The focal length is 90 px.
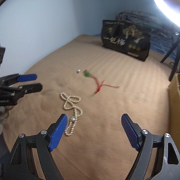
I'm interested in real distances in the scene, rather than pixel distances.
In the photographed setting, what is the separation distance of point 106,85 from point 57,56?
0.31 m

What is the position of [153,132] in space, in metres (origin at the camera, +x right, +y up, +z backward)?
(0.131, -0.089, -0.125)

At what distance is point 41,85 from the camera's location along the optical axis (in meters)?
0.16

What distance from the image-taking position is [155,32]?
0.59m

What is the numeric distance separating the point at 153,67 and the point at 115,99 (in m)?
0.23

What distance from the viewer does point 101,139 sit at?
0.14 metres

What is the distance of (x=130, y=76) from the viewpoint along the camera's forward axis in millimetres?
237

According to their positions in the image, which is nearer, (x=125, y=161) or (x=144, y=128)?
(x=125, y=161)

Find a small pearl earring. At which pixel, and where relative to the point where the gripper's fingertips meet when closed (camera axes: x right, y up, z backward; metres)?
(78, 71), offset (-0.046, 0.101, -0.150)

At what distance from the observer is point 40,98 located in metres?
0.23

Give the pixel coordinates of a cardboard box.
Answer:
(179, 88)

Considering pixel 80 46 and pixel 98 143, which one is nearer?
pixel 98 143

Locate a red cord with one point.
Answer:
(87, 74)

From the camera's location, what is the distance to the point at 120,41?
0.32 m

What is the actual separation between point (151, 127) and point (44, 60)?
0.51m

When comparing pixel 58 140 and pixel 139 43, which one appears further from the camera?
pixel 139 43

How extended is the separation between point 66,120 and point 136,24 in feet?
1.24

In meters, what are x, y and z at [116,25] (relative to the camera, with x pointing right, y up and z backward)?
(0.111, 0.286, -0.281)

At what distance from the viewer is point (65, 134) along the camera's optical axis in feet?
0.51

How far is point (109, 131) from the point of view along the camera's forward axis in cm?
14.8
